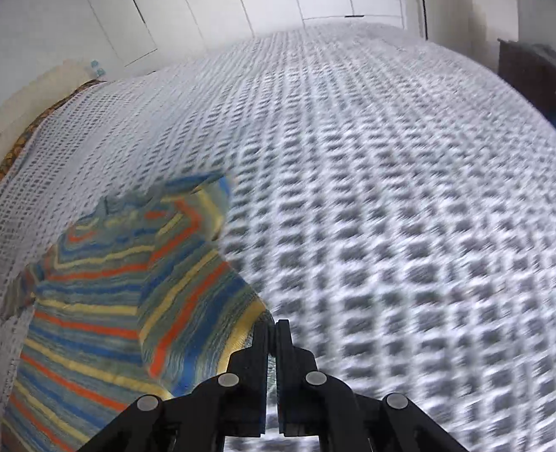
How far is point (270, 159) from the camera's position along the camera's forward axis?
38.2 centimetres

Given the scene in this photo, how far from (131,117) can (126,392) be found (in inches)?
37.78

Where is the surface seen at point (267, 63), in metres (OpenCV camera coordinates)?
(-0.029, -0.560, 0.771)

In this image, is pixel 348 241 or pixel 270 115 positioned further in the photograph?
pixel 270 115

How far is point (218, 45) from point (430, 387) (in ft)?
7.546

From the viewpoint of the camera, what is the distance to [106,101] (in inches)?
38.88

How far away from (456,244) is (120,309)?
39.4 cm

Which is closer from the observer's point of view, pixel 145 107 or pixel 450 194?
pixel 450 194

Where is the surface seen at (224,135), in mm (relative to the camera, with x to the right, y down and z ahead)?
(-101, -178, 480)

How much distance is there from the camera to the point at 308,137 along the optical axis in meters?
0.398

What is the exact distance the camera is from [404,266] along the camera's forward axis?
22.3 cm

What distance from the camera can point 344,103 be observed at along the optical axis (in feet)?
1.474

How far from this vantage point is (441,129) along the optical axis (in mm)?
344

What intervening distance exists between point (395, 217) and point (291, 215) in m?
0.117

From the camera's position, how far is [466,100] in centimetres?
39.5

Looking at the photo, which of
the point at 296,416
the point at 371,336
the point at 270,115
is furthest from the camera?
the point at 270,115

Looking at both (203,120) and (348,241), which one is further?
(203,120)

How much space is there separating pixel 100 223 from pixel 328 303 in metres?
0.446

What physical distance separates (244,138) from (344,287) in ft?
1.081

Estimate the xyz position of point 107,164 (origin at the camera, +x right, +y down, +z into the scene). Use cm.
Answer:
(-47.3, -18.9, 61.0)

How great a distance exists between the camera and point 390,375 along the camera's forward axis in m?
0.164

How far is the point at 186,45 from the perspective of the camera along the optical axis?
1672mm

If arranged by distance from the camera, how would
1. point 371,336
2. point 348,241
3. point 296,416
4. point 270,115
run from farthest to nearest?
point 270,115 → point 348,241 → point 371,336 → point 296,416
